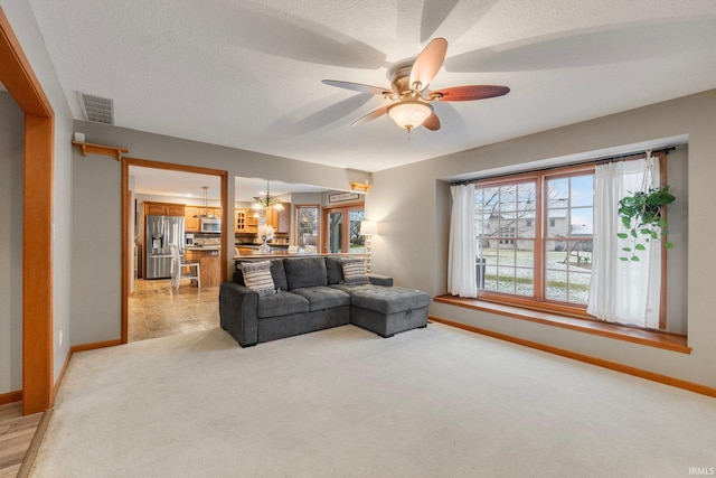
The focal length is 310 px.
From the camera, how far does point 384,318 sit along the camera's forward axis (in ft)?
12.8

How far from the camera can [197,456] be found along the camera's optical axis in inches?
69.9

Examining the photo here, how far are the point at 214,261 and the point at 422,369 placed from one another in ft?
21.3

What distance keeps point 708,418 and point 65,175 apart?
5.57m

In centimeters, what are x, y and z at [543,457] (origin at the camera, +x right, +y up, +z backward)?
(107, -126, -179)

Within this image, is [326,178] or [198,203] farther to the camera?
[198,203]

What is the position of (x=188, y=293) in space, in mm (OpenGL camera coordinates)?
(-3642, -1178, -6660)

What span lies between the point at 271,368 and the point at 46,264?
6.20ft

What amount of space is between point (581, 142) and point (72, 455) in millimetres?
4873

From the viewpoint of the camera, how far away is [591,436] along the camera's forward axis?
78.5 inches

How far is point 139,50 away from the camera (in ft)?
6.93

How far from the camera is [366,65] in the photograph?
7.39 ft

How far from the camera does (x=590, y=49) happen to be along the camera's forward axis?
2053mm

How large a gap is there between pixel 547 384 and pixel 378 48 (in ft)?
9.90

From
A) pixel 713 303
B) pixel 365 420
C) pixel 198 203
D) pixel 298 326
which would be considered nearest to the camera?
pixel 365 420

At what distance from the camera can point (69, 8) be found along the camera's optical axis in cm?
173

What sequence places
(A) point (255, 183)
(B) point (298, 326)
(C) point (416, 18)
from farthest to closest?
1. (A) point (255, 183)
2. (B) point (298, 326)
3. (C) point (416, 18)

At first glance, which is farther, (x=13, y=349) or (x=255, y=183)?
(x=255, y=183)

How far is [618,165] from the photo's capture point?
3367 mm

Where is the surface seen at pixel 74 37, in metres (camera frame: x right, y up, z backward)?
(-1.81, 1.28, -1.98)

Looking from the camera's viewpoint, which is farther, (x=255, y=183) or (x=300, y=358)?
(x=255, y=183)

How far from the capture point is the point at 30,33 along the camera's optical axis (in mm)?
1739

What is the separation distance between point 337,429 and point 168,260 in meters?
8.57
